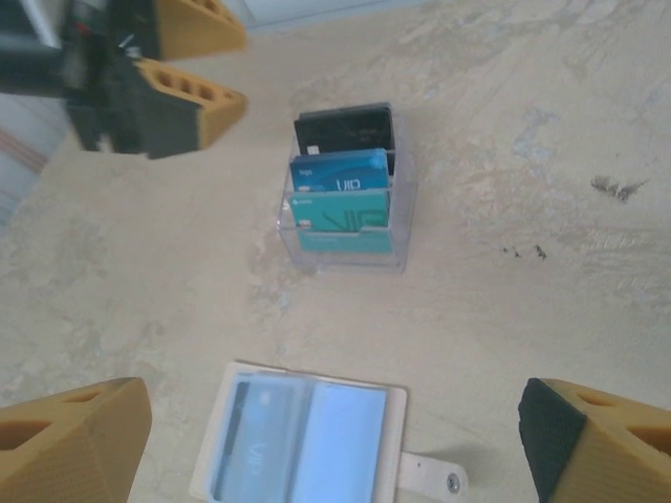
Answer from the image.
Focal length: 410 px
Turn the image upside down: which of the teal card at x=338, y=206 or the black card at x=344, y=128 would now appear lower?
The black card
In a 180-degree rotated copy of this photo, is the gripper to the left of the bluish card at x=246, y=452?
Yes
